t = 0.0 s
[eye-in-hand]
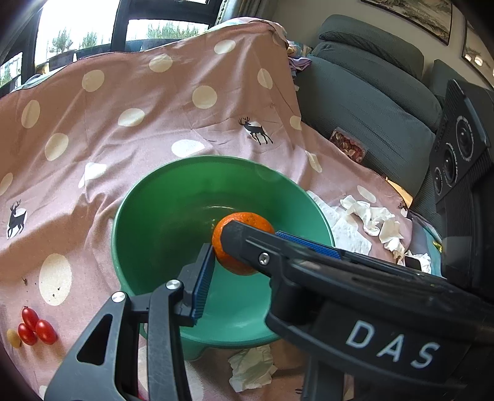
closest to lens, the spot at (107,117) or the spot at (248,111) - the spot at (107,117)
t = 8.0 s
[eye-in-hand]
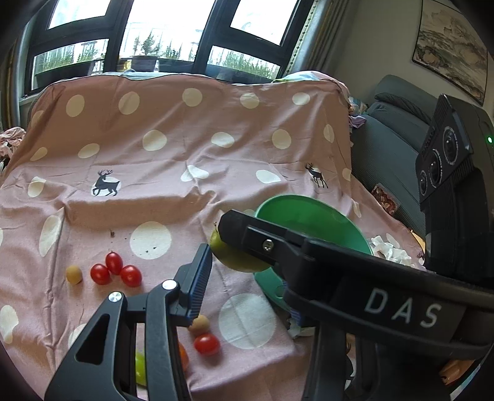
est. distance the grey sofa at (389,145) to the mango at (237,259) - 0.872m
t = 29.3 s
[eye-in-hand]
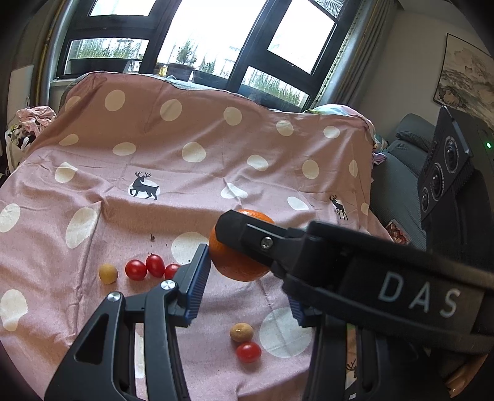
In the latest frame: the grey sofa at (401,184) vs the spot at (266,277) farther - the grey sofa at (401,184)
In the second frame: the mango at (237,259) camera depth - 0.108m
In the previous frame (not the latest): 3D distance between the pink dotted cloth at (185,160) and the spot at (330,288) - 0.442m
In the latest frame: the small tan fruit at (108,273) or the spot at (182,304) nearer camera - the spot at (182,304)
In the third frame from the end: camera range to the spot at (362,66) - 0.539m
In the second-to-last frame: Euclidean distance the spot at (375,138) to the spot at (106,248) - 0.978m
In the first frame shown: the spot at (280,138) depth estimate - 0.489m
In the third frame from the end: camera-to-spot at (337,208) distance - 0.352m
